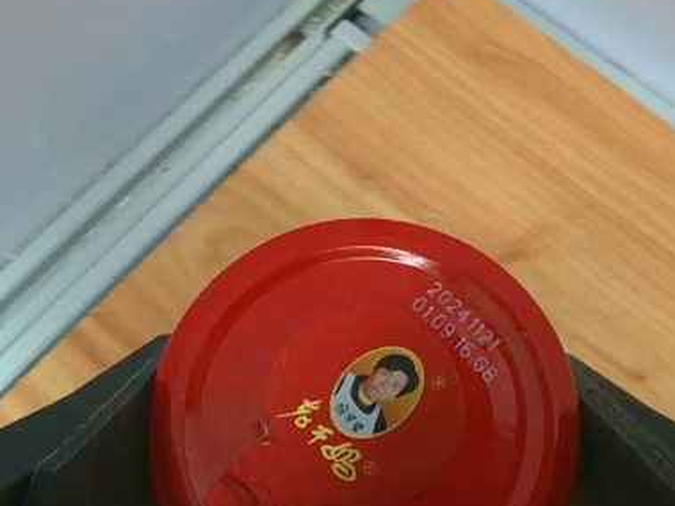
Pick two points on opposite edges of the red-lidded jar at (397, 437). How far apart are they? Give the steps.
True size ≈ 6.3 cm
Edges: (152, 437), (577, 437)
Size in the image = 577 - 152 = 425 px
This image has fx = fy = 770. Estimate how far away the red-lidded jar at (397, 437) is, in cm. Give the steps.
Distance = focal length * true size / size in the image = 770 * 6.3 / 425 = 11.4 cm
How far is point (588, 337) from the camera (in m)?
0.267
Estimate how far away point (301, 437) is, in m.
0.110
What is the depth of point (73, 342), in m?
0.253
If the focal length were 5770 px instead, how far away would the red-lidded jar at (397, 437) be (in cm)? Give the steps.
Distance = focal length * true size / size in the image = 5770 * 6.3 / 425 = 85.5 cm
